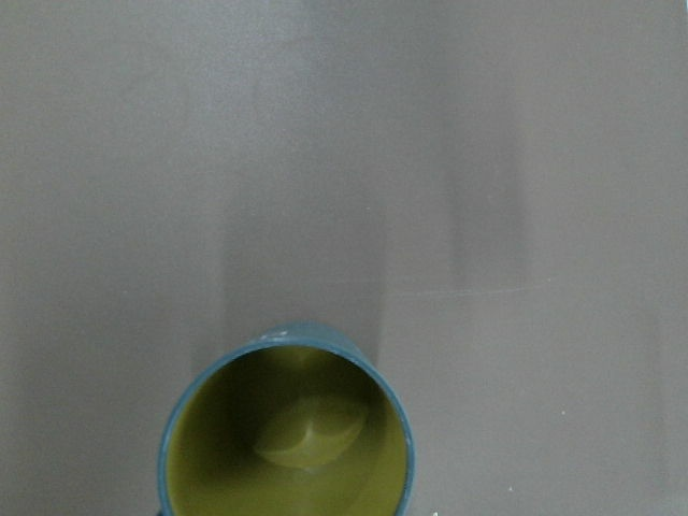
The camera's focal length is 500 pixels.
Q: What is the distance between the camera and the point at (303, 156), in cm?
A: 26.1 centimetres
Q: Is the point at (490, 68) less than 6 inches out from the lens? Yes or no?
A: No
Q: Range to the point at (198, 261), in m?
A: 0.257 metres
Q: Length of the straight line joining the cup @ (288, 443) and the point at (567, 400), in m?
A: 0.149 metres
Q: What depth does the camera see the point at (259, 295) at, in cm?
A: 25.8 centimetres
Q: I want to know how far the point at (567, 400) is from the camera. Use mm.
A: 265 millimetres
